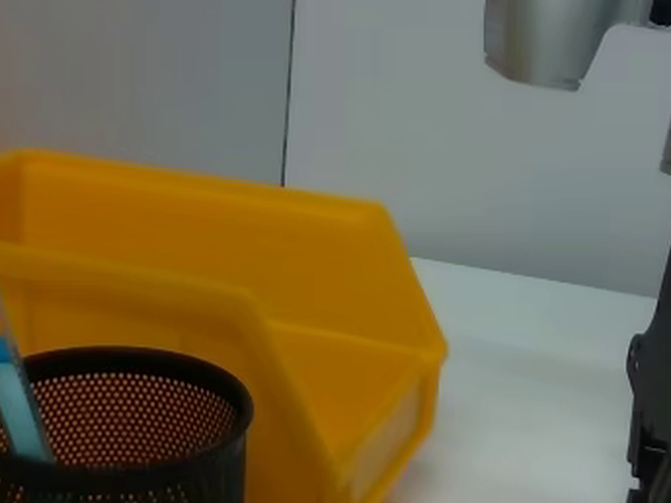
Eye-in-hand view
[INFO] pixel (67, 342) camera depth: 421 millimetres
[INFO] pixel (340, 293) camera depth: 517 millimetres
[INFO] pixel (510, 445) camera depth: 572 millimetres
